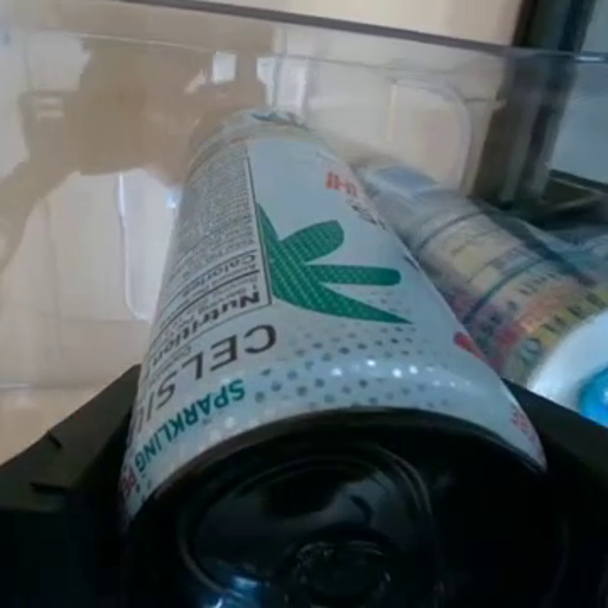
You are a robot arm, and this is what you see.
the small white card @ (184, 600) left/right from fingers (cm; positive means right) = Not in view
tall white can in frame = True
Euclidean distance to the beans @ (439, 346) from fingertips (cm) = No beans in view
